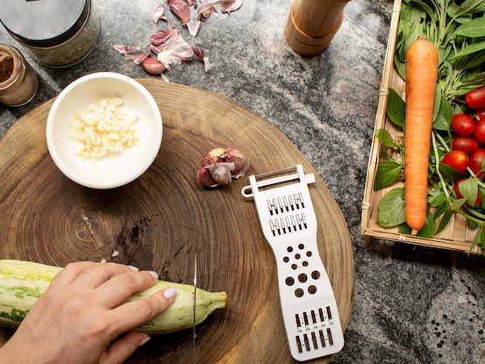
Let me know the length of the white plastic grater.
6.9 in
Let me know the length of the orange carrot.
7.7 in
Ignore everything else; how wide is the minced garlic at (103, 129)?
2.5 in
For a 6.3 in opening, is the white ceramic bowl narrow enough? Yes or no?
yes
